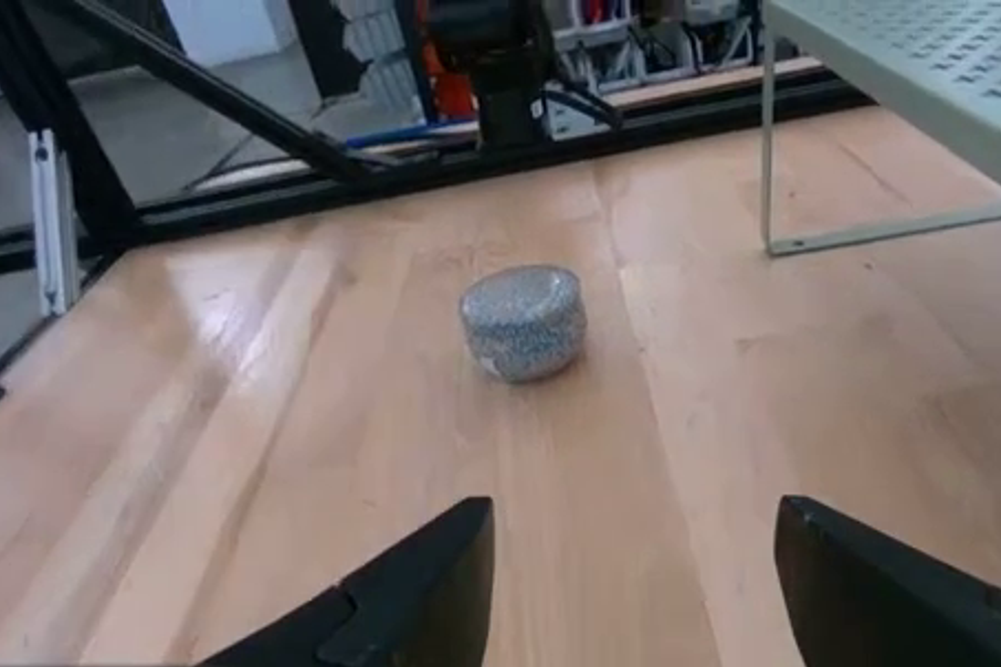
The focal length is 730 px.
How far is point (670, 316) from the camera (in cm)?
38.3
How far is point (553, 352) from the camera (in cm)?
34.5
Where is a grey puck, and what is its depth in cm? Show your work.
Position in the image: (522, 325)
Endpoints: (468, 338), (584, 309)
Size in the image = sqrt((584 - 468)**2 + (338 - 309)**2) = 120 px
Actual size ~ 5.7 cm
Distance = focal length * actual size / size in the image = 730 * 5.7 / 120 = 34.7 cm
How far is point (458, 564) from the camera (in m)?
0.084
